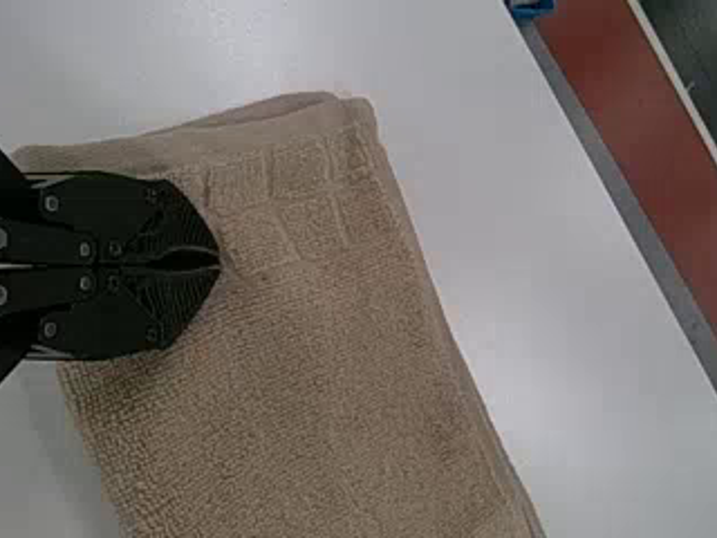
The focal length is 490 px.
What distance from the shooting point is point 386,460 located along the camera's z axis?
384 millimetres

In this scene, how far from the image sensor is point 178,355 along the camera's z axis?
0.330m

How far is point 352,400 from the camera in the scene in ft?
1.250

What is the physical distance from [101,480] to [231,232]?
7.17 inches

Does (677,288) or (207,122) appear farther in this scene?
(677,288)

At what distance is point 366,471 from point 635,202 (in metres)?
1.783

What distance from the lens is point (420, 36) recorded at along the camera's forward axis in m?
0.473

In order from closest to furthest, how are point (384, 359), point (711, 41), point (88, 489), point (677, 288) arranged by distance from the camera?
point (88, 489) → point (384, 359) → point (677, 288) → point (711, 41)

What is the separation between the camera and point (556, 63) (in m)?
1.706

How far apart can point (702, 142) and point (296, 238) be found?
2.432m

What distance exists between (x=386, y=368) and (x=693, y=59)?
2668mm

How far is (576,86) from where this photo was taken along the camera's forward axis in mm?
1739

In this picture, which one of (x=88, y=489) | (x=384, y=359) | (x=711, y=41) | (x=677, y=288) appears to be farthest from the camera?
(x=711, y=41)

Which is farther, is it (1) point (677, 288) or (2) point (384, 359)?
(1) point (677, 288)

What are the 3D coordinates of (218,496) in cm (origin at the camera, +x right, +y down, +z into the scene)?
(-9.4, 15.3, 32.6)

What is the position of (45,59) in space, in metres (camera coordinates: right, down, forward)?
(-0.215, -0.144, 0.331)

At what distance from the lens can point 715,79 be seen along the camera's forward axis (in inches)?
92.61

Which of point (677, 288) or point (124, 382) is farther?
point (677, 288)

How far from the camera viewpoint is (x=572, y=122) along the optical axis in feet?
5.538

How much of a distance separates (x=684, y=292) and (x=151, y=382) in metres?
2.039

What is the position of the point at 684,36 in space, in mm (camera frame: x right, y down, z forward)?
(1552, -1105, 2272)

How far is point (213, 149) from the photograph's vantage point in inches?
14.12
